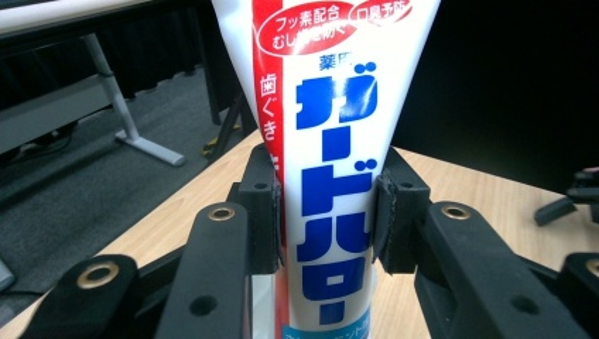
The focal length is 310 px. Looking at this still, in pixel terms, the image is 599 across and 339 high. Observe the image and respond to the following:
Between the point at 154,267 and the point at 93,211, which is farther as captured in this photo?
the point at 93,211

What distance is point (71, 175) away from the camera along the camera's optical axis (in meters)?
1.422

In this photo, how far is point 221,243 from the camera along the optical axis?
0.064 metres

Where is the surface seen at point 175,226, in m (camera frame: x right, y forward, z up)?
(-0.151, 0.372, -0.069)

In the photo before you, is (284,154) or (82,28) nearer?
(284,154)

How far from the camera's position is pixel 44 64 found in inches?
54.01

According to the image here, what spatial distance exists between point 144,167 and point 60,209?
1.207 feet

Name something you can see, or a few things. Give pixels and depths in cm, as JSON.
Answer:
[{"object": "white tube", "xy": [332, 175], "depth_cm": 8.8}]

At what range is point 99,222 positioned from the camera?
120.0cm

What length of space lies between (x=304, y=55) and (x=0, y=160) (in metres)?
1.998

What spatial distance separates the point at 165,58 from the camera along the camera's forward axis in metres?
2.125

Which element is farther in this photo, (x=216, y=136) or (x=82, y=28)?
(x=216, y=136)

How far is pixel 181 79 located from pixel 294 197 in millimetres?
2412

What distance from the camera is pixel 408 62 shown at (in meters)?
0.081

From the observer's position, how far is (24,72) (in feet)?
4.351

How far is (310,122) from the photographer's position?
0.083 m

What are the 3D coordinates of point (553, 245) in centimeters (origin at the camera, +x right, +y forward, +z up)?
(28.4, 34.0, -8.4)

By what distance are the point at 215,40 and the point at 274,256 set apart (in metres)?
1.252
